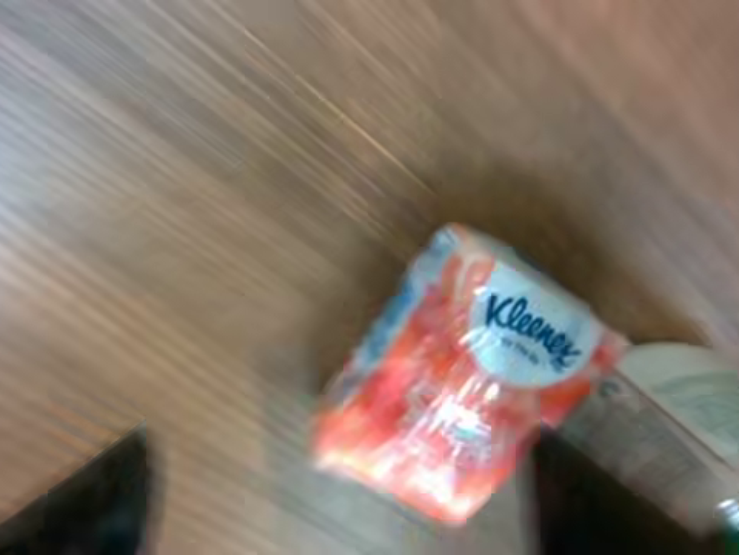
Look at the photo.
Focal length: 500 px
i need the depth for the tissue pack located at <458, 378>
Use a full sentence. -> Seen from the camera, the tissue pack located at <458, 378> lies at a depth of 12.2 centimeters.
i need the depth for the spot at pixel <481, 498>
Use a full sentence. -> Seen from the camera, the spot at pixel <481, 498> lies at a depth of 14.0 centimeters.
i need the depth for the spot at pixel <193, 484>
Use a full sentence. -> Seen from the camera, the spot at pixel <193, 484> lies at a depth of 16.4 centimeters.
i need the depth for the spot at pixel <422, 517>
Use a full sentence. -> Seen from the camera, the spot at pixel <422, 517> lies at a depth of 18.0 centimeters.
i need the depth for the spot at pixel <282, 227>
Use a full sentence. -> Seen from the camera, the spot at pixel <282, 227> lies at a depth of 13.2 centimeters.
